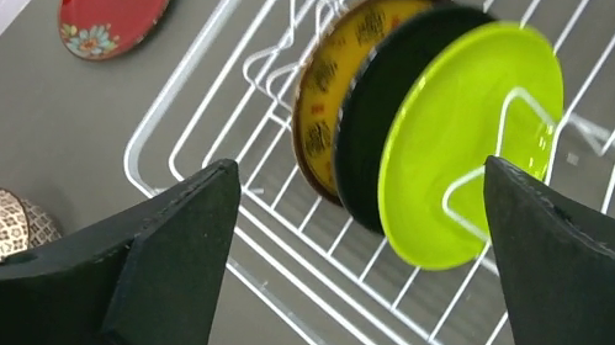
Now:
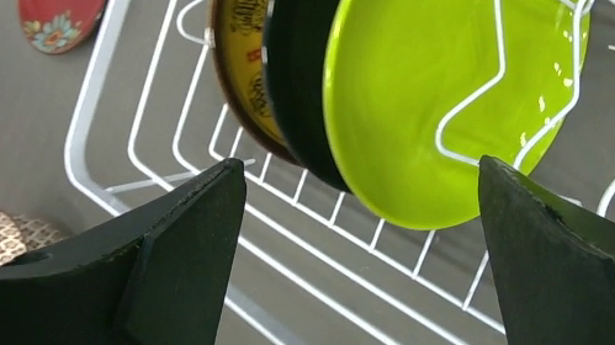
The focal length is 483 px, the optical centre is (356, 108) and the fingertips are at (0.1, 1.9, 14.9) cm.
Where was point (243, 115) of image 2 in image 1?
[301, 153]
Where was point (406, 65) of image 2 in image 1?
[433, 143]
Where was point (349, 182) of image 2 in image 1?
[382, 220]
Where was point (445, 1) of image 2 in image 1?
[468, 102]
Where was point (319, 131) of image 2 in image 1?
[360, 178]
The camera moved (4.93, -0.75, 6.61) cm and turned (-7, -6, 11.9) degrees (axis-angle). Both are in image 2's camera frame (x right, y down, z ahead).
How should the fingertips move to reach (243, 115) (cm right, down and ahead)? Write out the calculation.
Match in image 1: (301, 153)
Lens distortion: small
With the camera's turn undone = (301, 153) rotated by (7, 6, -11.9) degrees = (356, 99)
Shift in x = 356 - 243 = 113 px
Pixels from centre = 356 - 356 = 0 px
Depth = (focal length × move right - pixels from centre × move ahead) / shift = (483 × 4.93 - 0 × 6.61) / 113 = (2381.19 - 0) / 113 = 2381.19 / 113 = 21.1 cm
Right of the camera = (x - centre x) × depth / focal length = (243 - 356) × 21.1 / 483 = -4.9 cm
Down from the camera = (y - centre y) × depth / focal length = (115 - 108) × 21.1 / 483 = 0.3 cm
Offset = (right, down, depth) - fingertips = (-4.9, 0.3, 21.1) - (0.1, 1.9, 14.9) = (-5.0, -1.6, 6.2) cm
Between the fingers? no
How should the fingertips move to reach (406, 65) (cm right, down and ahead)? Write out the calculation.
Match in image 1: (433, 143)
Lens distortion: small
With the camera's turn undone = (433, 143) rotated by (7, 6, -11.9) degrees = (485, 62)
Shift in x = 485 - 406 = 79 px
Pixels from centre = 485 - 356 = 129 px
Depth = (focal length × move right - pixels from centre × move ahead) / shift = (483 × 4.93 - 129 × 6.61) / 79 = (2381.19 - 852.69) / 79 = 1528.5 / 79 = 19.3 cm
Right of the camera = (x - centre x) × depth / focal length = (406 - 356) × 19.3 / 483 = 2.0 cm
Down from the camera = (y - centre y) × depth / focal length = (65 - 108) × 19.3 / 483 = -1.7 cm
Offset = (right, down, depth) - fingertips = (2.0, -1.7, 19.3) - (0.1, 1.9, 14.9) = (1.9, -3.6, 4.4) cm
Between the fingers? no
